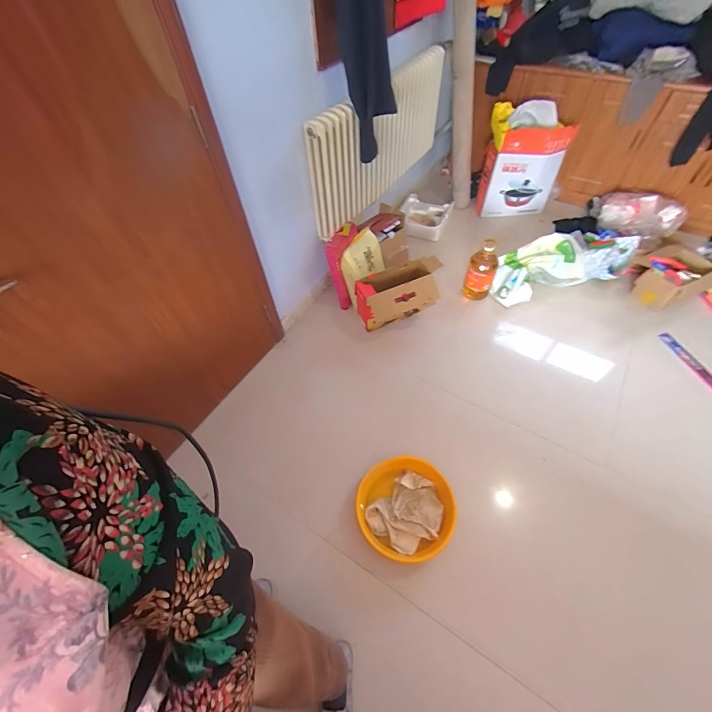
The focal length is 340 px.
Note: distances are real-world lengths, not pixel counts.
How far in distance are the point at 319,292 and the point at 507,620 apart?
5.582 feet

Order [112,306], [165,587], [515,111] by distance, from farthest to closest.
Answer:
[515,111], [112,306], [165,587]

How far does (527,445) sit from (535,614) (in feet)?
2.166

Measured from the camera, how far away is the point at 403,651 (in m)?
1.241

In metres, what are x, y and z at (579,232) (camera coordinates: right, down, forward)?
(1.206, -0.665, 1.841)

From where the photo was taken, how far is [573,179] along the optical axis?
2.153 meters

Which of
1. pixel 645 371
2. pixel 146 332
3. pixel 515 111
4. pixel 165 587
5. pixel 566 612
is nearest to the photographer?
pixel 165 587

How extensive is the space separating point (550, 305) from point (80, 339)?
1.983 metres

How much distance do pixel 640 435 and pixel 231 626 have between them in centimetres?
199.0

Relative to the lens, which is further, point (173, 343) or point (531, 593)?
point (531, 593)

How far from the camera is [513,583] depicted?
147.7 centimetres

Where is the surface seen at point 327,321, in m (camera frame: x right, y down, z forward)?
(-0.152, -0.184, 1.840)

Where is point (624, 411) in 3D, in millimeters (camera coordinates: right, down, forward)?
(1312, 273, 1661)

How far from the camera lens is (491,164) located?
2062 mm

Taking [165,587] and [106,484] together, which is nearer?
[106,484]

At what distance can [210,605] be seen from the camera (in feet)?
0.923

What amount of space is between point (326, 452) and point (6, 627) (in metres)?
1.622

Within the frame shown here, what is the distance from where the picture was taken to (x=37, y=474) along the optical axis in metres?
0.171

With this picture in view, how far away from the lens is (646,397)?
5.339 feet

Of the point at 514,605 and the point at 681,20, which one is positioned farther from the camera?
the point at 681,20

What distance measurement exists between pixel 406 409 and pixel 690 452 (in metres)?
1.266

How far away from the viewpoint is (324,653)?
76.4cm

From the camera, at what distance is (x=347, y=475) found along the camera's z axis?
167.0 cm
